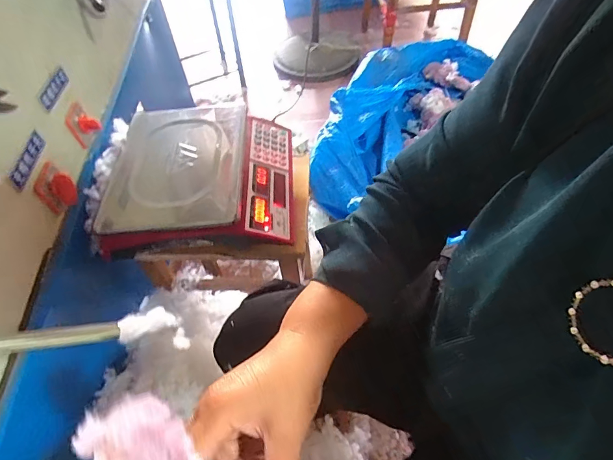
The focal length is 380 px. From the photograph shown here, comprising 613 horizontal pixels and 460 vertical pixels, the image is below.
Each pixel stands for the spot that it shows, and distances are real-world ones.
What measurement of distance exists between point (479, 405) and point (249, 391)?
14.9 centimetres

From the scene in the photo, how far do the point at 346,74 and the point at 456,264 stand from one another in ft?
5.410

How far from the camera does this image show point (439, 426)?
0.306 metres

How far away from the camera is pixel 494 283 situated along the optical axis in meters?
0.219

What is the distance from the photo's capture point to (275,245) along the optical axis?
2.108 ft

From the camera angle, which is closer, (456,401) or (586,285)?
(586,285)

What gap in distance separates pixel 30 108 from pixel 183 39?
124.5 cm

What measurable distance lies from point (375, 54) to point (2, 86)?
1415 millimetres

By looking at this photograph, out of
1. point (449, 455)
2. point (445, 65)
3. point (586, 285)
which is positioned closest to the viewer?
point (586, 285)

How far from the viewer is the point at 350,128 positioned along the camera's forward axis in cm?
136.1

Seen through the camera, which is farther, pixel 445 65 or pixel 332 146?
pixel 445 65

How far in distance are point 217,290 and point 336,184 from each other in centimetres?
51.8

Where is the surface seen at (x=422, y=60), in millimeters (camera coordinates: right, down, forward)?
(506, -742, 1633)

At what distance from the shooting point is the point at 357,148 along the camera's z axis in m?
1.343

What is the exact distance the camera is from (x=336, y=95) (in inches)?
51.76

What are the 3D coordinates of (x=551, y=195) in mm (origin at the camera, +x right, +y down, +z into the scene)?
(130, -19, 198)

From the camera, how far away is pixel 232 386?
257mm

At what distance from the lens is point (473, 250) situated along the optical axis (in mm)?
248

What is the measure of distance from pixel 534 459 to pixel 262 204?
0.516m

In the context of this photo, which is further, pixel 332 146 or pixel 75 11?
pixel 332 146

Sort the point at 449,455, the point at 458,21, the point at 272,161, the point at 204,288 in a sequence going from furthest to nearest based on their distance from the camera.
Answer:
the point at 458,21 → the point at 204,288 → the point at 272,161 → the point at 449,455

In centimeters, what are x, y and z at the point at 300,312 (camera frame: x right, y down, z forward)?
(-0.5, 6.7, 30.5)

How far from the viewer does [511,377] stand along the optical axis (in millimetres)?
212
